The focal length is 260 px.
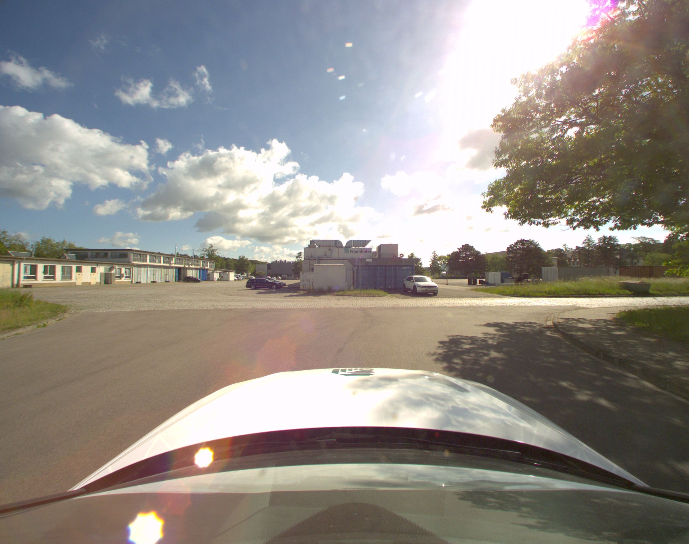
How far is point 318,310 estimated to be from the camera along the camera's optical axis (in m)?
11.6

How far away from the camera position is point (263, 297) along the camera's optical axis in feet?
67.5

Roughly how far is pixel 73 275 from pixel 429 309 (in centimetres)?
5841

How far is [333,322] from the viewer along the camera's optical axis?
27.5 feet

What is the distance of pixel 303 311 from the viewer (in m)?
11.2

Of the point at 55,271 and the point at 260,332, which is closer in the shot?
the point at 260,332

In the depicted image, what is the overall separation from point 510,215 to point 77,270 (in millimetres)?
63525

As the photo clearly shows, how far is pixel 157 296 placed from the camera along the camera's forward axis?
2209 centimetres

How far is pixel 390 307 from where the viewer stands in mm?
12884

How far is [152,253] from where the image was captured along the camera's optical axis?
198ft

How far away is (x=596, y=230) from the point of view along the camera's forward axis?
831 centimetres

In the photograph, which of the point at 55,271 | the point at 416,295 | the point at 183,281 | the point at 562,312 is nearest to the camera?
the point at 562,312

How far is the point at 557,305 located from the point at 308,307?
1320cm

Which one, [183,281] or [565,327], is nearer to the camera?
[565,327]

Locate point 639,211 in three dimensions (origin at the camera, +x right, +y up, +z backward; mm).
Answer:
(7837, 1564, -6971)

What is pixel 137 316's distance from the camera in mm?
10387

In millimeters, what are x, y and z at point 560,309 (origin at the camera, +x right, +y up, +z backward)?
(10058, -1829, -12262)

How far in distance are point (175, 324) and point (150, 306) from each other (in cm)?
735

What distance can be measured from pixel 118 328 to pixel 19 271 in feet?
155

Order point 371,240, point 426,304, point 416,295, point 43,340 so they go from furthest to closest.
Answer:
point 371,240
point 416,295
point 426,304
point 43,340

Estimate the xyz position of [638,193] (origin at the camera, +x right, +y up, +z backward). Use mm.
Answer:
(7344, 1927, -6551)

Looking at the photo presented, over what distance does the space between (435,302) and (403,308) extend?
387cm
